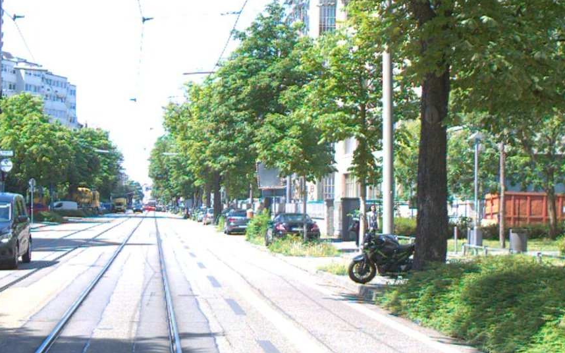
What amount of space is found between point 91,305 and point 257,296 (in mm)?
3760

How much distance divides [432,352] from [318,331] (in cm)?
197

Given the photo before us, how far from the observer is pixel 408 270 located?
22048mm

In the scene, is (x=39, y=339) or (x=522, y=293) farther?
(x=522, y=293)

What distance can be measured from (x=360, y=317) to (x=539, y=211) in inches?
1684

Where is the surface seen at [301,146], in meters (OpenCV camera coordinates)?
(0.65, -1.01, 38.07)

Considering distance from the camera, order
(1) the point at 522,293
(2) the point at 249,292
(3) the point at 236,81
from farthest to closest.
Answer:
(3) the point at 236,81 → (2) the point at 249,292 → (1) the point at 522,293

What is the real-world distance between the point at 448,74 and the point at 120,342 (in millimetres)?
10780

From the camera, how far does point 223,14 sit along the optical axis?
968 inches

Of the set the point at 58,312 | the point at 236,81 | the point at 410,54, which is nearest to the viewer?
the point at 58,312

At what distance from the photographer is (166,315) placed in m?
15.3

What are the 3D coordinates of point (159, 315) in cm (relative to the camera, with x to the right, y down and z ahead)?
(-178, 193, 1531)

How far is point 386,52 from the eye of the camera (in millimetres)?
25024

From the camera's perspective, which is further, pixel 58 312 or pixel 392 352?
pixel 58 312

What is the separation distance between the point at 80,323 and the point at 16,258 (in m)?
12.4

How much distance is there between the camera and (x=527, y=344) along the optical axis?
485 inches

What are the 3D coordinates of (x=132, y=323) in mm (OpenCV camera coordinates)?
(-2008, 1872, 14133)

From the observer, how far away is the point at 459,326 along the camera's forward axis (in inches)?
574

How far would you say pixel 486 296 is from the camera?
48.7 feet

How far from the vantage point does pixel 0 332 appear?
12678mm

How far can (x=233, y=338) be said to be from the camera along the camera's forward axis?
503 inches

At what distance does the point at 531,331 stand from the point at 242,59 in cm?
3689

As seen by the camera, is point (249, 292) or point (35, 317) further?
point (249, 292)
